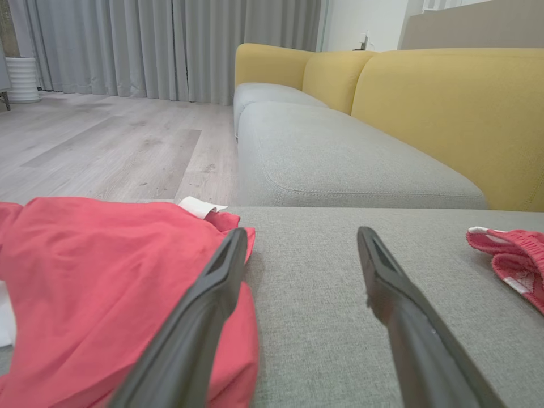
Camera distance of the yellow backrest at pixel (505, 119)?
24.5 inches
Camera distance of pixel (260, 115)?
43.1 inches
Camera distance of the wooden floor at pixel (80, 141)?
68.5 inches
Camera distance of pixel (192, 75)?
130.6 inches
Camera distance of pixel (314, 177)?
21.9 inches
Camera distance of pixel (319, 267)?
9.7 inches
